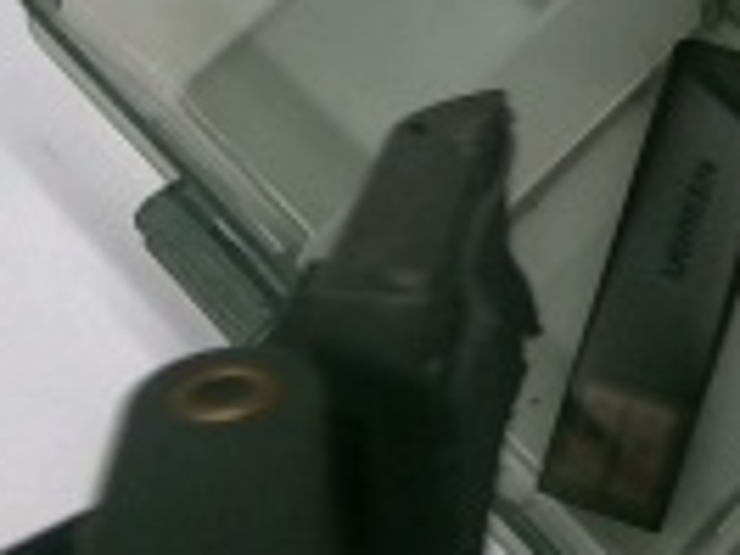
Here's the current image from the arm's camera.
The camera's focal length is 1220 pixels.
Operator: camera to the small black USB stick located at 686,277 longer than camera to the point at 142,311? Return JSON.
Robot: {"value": false}
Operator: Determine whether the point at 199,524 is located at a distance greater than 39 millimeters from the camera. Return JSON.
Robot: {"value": true}
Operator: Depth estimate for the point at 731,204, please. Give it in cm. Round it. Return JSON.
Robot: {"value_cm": 15}
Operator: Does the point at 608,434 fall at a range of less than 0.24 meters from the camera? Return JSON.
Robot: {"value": true}
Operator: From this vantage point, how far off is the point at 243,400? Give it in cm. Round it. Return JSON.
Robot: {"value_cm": 7}
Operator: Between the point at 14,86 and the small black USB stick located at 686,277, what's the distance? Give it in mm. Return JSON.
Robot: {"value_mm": 102}
